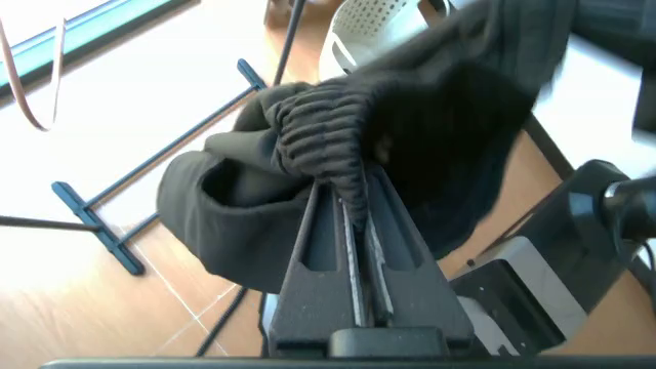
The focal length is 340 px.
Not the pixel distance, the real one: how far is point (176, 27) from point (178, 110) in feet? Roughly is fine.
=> 1 foot
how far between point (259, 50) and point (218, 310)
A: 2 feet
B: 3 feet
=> B
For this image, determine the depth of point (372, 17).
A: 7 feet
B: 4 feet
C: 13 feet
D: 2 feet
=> B
